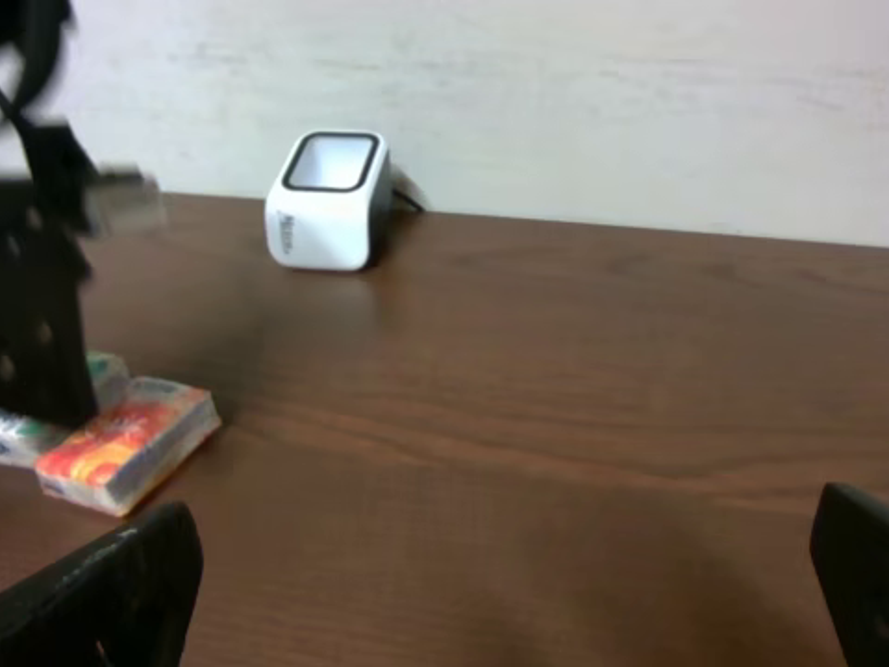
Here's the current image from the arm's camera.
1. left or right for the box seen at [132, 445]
left
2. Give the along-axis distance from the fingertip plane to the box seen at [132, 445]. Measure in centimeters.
17.1 cm
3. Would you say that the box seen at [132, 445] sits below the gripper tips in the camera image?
no
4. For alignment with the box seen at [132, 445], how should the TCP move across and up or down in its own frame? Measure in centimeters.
left: 18.0 cm; down: 10.2 cm
